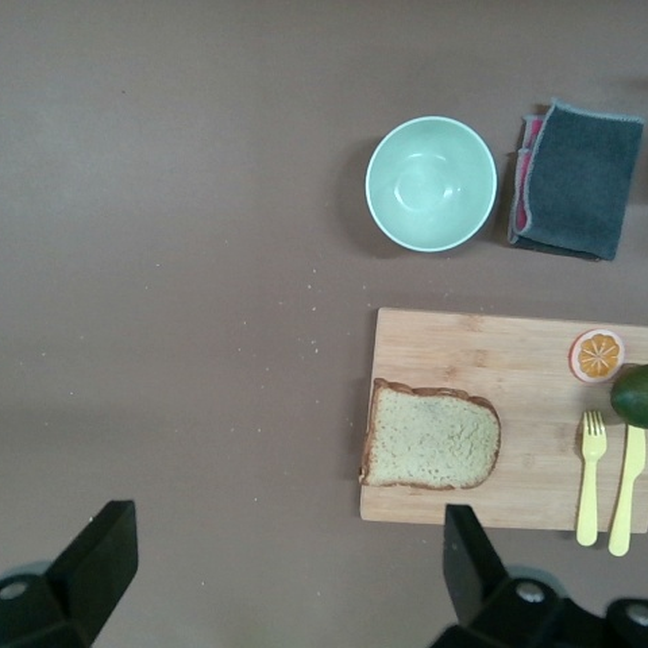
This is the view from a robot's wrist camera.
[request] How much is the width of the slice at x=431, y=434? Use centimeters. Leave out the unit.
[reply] 14.0
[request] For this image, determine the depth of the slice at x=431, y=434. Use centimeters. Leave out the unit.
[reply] 54.0
